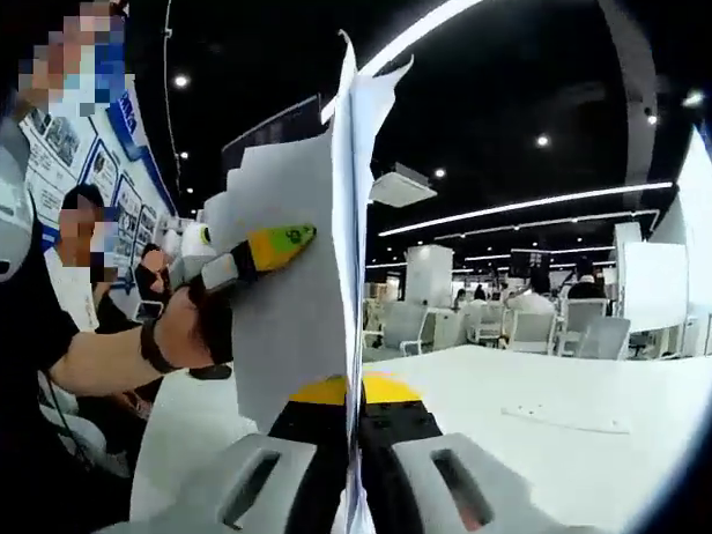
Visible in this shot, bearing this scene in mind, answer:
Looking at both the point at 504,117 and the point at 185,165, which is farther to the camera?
the point at 185,165

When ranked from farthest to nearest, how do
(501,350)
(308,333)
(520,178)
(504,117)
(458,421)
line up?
(520,178) → (504,117) → (501,350) → (458,421) → (308,333)

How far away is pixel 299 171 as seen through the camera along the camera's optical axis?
0.174m

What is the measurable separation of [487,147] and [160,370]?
136.55 inches

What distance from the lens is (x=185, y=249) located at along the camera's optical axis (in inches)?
7.76

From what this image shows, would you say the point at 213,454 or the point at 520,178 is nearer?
the point at 213,454

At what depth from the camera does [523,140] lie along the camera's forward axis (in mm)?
2182

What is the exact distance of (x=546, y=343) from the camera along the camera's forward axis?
5.362 ft

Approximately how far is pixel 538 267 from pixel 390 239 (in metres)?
3.790

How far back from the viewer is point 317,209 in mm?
168

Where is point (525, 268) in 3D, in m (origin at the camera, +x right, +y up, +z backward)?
(2.022, -0.018, -2.400)

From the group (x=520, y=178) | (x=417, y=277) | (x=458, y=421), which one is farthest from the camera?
(x=417, y=277)

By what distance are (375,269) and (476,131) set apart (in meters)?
3.908

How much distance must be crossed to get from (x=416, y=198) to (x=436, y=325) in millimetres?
1970

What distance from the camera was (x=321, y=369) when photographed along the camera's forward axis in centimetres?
16.5

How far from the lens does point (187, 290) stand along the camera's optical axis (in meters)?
0.183

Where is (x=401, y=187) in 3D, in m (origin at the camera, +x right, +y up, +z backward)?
(0.649, 1.126, -3.295)

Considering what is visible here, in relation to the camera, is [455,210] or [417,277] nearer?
[455,210]

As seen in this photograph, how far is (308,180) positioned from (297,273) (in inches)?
2.72

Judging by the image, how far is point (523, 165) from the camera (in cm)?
267.9

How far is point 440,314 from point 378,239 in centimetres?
273.5

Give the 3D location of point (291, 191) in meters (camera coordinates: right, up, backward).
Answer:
(-0.049, 0.058, -0.177)

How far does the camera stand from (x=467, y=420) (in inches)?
13.45
